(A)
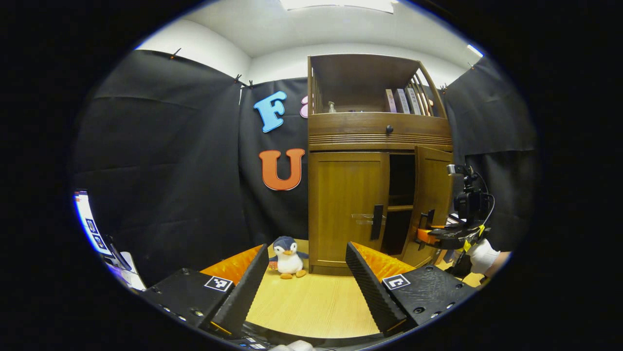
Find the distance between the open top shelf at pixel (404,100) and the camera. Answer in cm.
57.7 centimetres
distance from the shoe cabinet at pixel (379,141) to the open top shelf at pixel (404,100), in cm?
41.0 centimetres
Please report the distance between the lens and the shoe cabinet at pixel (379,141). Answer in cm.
45.4 centimetres
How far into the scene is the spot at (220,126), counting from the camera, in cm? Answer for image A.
81.1 centimetres
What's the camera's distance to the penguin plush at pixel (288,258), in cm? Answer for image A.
54.2 centimetres
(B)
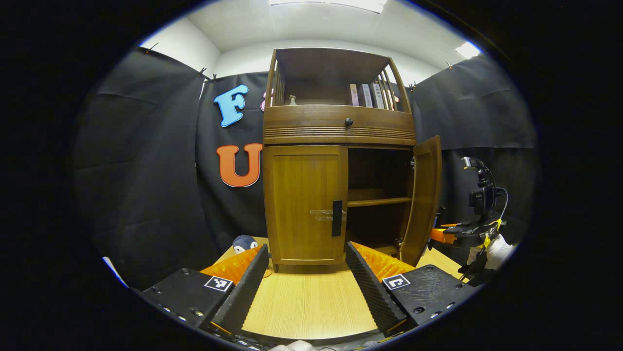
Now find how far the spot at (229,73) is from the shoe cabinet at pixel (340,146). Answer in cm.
112.9 centimetres
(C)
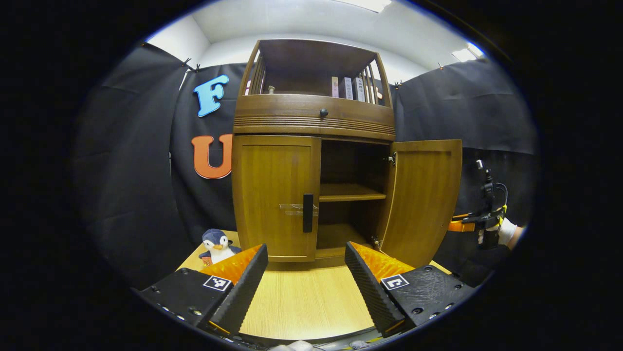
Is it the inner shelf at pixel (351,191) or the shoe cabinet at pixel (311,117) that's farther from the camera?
the inner shelf
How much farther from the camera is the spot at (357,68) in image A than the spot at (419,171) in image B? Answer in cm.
12.9 centimetres
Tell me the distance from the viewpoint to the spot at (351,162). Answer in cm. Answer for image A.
48.2 centimetres
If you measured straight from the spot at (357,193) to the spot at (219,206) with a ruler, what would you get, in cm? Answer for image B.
83.5 centimetres
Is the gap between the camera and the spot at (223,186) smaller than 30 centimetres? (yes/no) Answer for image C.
no
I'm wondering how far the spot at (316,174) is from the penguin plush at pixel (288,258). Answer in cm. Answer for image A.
39.2 centimetres
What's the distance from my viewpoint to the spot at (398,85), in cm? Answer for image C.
102.7 centimetres
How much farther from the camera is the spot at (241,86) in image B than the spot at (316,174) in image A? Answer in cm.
30.9 centimetres
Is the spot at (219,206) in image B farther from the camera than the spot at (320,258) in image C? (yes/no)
yes
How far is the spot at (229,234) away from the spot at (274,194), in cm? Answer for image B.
70.7 centimetres
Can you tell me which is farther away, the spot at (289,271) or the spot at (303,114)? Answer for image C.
the spot at (289,271)
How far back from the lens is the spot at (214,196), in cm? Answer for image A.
78.1 centimetres
